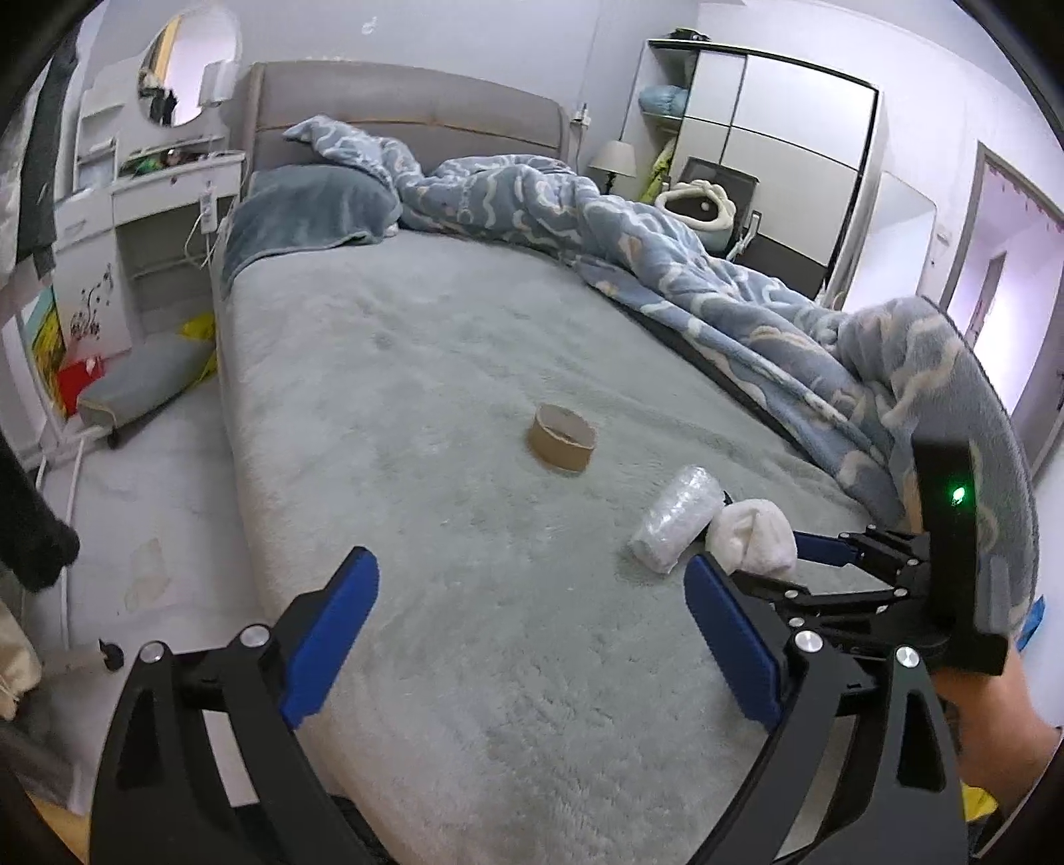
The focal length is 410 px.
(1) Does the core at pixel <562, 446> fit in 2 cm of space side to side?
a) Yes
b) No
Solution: b) No
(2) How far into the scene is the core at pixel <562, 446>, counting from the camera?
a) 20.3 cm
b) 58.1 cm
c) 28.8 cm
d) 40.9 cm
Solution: c) 28.8 cm
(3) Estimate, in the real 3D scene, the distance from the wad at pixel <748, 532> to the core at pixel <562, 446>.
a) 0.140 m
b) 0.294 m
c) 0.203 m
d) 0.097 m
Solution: a) 0.140 m
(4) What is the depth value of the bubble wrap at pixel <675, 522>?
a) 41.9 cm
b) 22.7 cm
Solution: b) 22.7 cm
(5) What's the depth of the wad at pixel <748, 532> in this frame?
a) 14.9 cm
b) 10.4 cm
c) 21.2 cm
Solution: c) 21.2 cm
